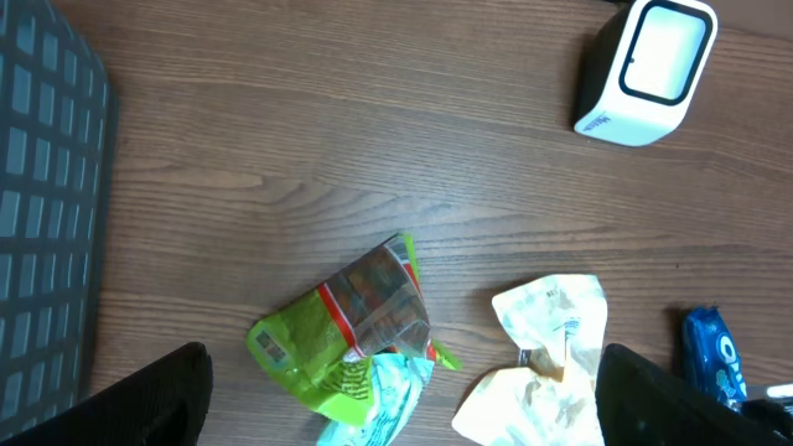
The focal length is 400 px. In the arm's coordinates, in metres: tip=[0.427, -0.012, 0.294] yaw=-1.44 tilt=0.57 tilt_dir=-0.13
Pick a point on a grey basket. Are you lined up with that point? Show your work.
Grey basket: at (58, 104)
Where the gripper would land: (348, 288)
Error right in the picture ≈ -0.204 m
Error up in the picture ≈ 0.130 m
Picture right, in the arm's axes = (cos(yaw), sin(yaw)) = (cos(-1.44), sin(-1.44)) = (0.130, -0.991)
Picture up, in the arm's axes = (-sin(yaw), cos(yaw)) = (0.991, 0.130)
Move = error right * picture right + error up * picture up = -0.204 * (0.130, -0.991) + 0.130 * (0.991, 0.130) = (0.102, 0.219) m
Target = tip + move = (0.427, -0.012) + (0.102, 0.219) = (0.529, 0.207) m
Length of the move = sqrt(0.102^2 + 0.219^2) = 0.242 m
Lined up (within 0.02 m)? 0.242 >= 0.02, so no
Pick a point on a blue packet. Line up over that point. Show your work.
Blue packet: at (711, 359)
Where the gripper would land: (348, 288)
Error right in the picture ≈ 0.360 m
Error up in the picture ≈ -0.072 m
Picture right, in the arm's axes = (cos(yaw), sin(yaw)) = (cos(-1.44), sin(-1.44)) = (0.130, -0.991)
Picture up, in the arm's axes = (-sin(yaw), cos(yaw)) = (0.991, 0.130)
Move = error right * picture right + error up * picture up = 0.360 * (0.130, -0.991) + (-0.072) * (0.991, 0.130) = (-0.025, -0.366) m
Target = tip + move = (0.427, -0.012) + (-0.025, -0.366) = (0.402, -0.378) m
Length of the move = sqrt((-0.025)^2 + (-0.366)^2) = 0.367 m
Lined up already (within 0.02 m)? 0.367 >= 0.02, so no
